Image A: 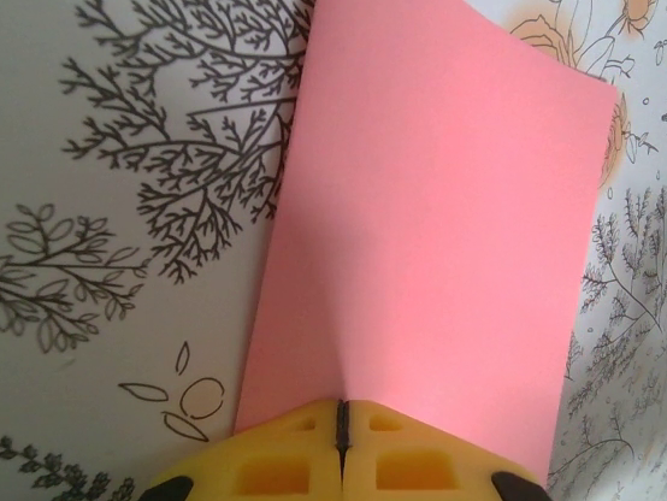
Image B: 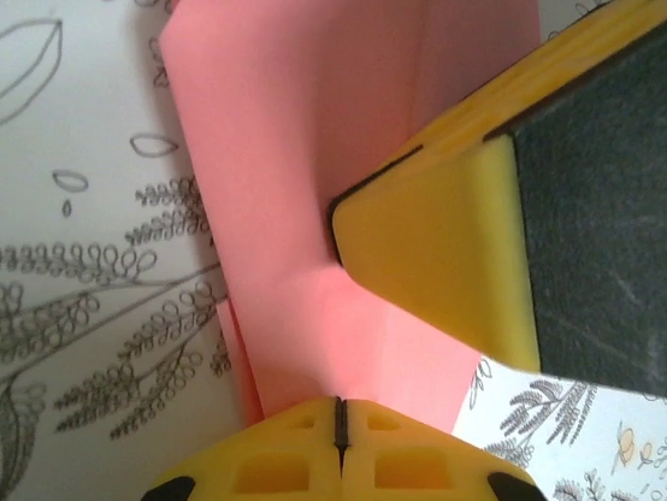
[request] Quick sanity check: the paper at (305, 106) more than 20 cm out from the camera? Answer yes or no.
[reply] No.
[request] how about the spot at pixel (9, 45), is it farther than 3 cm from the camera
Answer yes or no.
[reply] Yes.
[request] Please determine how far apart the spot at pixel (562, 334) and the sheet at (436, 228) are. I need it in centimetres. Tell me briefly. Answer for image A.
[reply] My estimate is 7.2 cm.
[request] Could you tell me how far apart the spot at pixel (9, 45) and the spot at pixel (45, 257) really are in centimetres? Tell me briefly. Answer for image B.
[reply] Estimated: 2.9 cm.
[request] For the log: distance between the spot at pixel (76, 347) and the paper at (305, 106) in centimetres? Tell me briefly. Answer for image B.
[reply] Close to 5.5 cm.
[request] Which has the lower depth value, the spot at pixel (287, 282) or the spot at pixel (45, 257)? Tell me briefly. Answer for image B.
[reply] The spot at pixel (45, 257) is the nearer one.
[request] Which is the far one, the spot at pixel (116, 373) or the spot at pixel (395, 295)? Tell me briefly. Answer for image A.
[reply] That's the spot at pixel (395, 295).
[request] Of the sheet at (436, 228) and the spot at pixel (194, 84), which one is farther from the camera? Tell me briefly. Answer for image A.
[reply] That's the sheet at (436, 228).
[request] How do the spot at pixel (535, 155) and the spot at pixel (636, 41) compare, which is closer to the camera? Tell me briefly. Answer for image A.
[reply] Should be the spot at pixel (535, 155).
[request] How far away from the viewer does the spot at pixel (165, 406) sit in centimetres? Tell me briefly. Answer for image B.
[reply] Looks like 7.8 cm.
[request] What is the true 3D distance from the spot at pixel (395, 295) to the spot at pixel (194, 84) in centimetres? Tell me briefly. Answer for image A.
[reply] Around 5.1 cm.
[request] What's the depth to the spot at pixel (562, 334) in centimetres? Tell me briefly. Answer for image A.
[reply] Maybe 13.8 cm.
